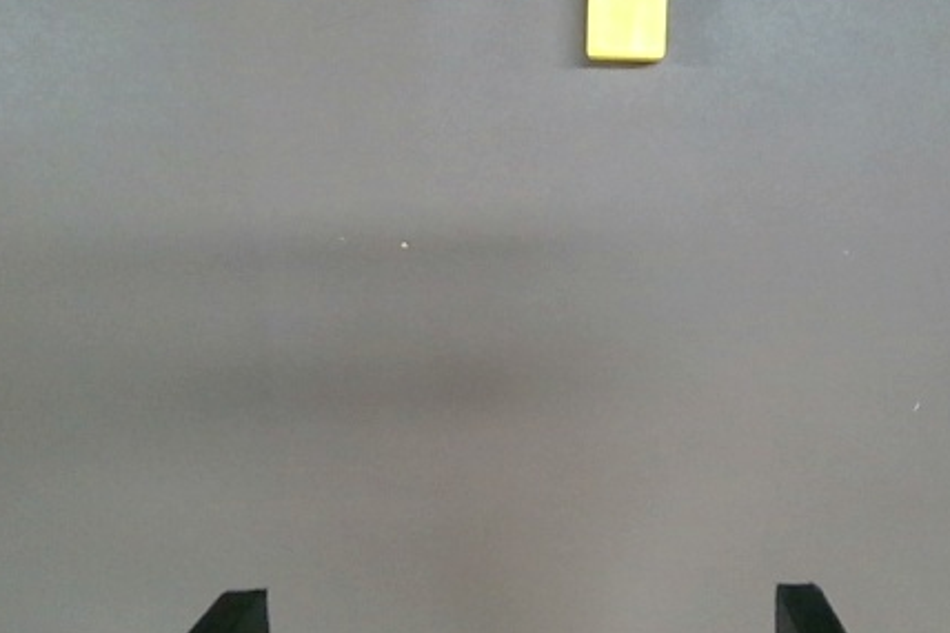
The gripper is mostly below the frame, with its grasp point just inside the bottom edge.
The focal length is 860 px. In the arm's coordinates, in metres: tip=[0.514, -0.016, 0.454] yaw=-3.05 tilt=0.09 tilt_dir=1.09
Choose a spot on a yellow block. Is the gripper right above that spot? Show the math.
Yellow block: at (627, 25)
Spot straight below the gripper: (590, 250)
Offset right in the image ≈ 0.026 m
Offset up in the image ≈ 0.150 m
Image right, in the arm's axes = (cos(yaw), sin(yaw)) = (cos(-3.05), sin(-3.05)) = (-0.996, -0.091)
Image up, in the arm's axes = (-sin(yaw), cos(yaw)) = (0.091, -0.996)
Move = offset right × image right + offset up × image up = 0.026 × (-0.996, -0.091) + 0.150 × (0.091, -0.996) = (-0.012, -0.152) m
Target = tip + move = (0.514, -0.016) + (-0.012, -0.152) = (0.502, -0.168) m
Length of the move = √((-0.012)² + (-0.152)²) = 0.152 m
Lined up (within 0.02 m)? 0.152 ≥ 0.02, so no
